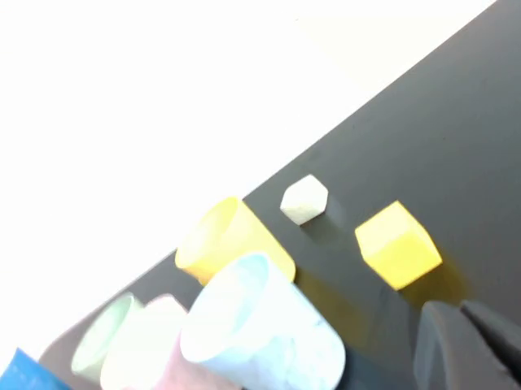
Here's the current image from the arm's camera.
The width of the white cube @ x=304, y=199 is 4.1 centimetres.
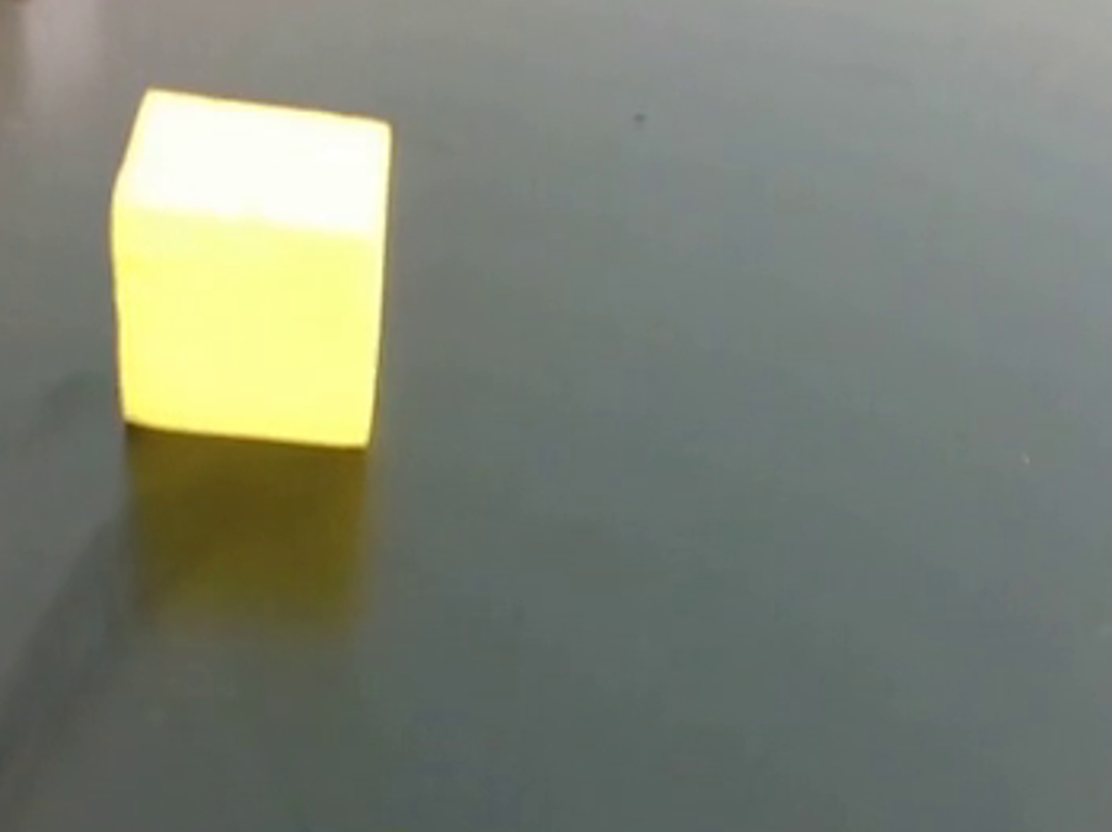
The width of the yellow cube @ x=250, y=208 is 3.3 centimetres.
